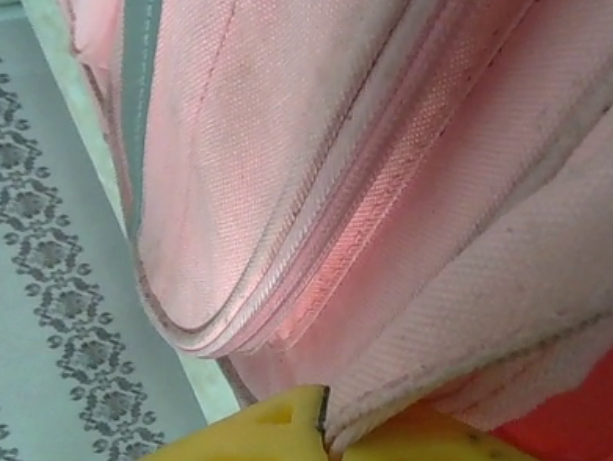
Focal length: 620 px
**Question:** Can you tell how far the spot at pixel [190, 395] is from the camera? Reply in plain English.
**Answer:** About 72.2 cm.

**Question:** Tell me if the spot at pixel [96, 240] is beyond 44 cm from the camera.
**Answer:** Yes.

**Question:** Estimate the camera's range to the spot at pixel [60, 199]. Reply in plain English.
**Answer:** Depth: 70.3 cm.

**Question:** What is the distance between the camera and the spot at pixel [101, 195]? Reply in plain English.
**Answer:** It's 72.4 cm away.

